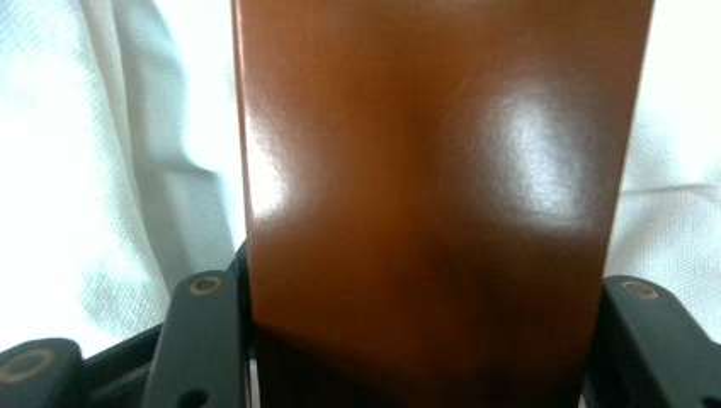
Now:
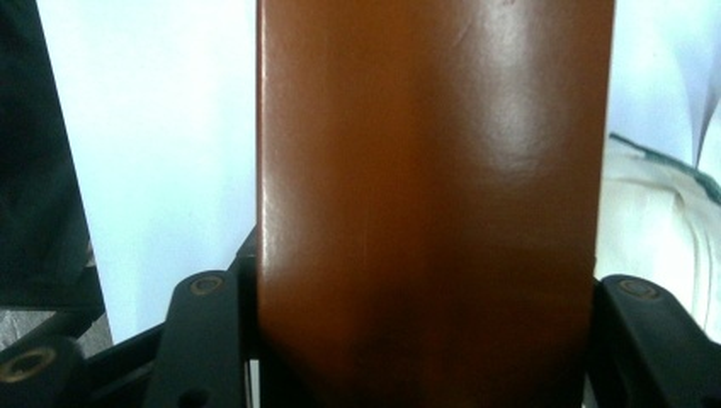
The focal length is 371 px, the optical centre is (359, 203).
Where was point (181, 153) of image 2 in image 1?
out of view
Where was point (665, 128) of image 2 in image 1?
out of view
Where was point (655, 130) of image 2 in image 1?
out of view
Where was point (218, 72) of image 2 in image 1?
out of view
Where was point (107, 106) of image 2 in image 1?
out of view
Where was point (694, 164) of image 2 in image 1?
out of view
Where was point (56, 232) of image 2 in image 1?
out of view
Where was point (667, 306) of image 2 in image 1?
on the gripper
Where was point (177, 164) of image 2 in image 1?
out of view
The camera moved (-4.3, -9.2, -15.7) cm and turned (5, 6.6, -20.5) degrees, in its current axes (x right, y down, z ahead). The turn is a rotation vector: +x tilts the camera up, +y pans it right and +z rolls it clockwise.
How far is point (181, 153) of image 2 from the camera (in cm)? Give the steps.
In image 1: out of view, so can't triangulate
Estimated depth ≈ 25.2 cm
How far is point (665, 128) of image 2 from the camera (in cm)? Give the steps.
In image 1: out of view, so can't triangulate
Estimated depth ≈ 24.9 cm
